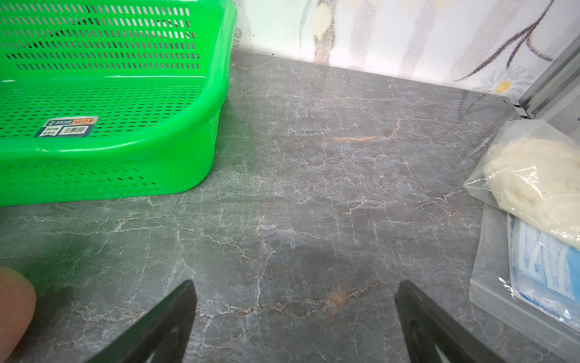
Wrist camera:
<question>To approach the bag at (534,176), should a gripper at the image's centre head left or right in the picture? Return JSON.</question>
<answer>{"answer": "right"}</answer>
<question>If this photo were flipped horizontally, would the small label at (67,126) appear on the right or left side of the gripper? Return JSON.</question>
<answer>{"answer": "right"}</answer>
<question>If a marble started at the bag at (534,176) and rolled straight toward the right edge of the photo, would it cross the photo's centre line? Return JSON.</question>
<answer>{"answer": "no"}</answer>
